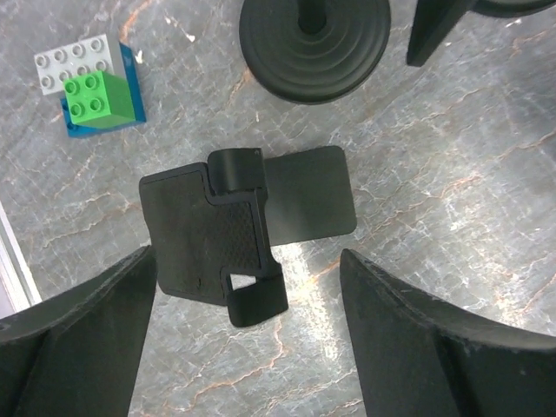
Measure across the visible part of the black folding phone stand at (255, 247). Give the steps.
Actual span ≈ 6.9 cm
Edge pixels: (237, 148), (269, 317)
Span in the image = √((269 − 237)² + (317 − 148)²) = 172 px
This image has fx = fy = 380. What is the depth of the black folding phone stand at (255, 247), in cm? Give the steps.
Depth = focal length × actual span ÷ span in the image = 380 × 6.9 ÷ 172 = 15.2 cm
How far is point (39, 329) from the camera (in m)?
0.072
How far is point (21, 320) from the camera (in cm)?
8.0
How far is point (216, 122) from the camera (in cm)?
31.0
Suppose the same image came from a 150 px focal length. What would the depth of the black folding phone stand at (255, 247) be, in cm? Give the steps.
Depth = focal length × actual span ÷ span in the image = 150 × 6.9 ÷ 172 = 6.0 cm
